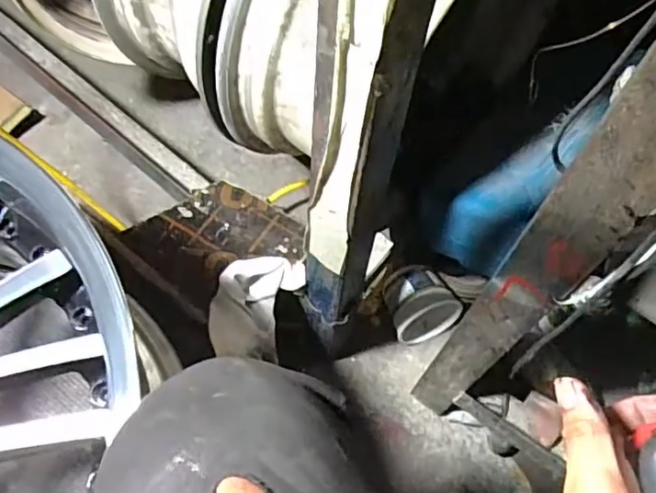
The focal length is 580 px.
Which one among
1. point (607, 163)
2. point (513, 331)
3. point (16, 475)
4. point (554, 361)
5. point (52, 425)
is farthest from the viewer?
point (554, 361)

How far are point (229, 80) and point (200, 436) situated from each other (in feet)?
1.31

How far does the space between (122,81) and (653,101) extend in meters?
0.94

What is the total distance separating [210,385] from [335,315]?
1.239 feet

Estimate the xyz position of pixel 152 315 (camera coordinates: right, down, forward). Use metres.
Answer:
(-0.188, 0.074, 0.620)

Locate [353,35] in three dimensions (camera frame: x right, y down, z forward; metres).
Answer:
(0.014, -0.113, 0.310)

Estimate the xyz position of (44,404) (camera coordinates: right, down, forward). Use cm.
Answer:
(-28.1, 15.6, 57.5)

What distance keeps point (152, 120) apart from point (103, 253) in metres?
0.70

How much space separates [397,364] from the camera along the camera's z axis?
80.6 centimetres

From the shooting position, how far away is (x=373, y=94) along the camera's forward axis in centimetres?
33.1

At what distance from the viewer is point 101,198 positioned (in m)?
0.92

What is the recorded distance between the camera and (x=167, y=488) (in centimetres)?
22.9

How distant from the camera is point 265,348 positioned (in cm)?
61.4

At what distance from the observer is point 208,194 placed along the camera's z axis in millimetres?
706

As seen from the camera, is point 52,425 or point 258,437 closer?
point 258,437

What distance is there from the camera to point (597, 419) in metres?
0.28

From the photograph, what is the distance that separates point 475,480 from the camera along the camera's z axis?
2.439 feet

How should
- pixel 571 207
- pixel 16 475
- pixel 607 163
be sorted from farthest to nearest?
pixel 16 475
pixel 571 207
pixel 607 163

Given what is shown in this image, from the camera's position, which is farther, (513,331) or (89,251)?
(513,331)

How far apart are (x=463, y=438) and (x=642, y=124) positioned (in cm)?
58.5

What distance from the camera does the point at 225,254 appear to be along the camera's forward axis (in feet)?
2.21

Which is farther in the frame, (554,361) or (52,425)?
(554,361)

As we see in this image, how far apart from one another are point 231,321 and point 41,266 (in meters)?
0.23
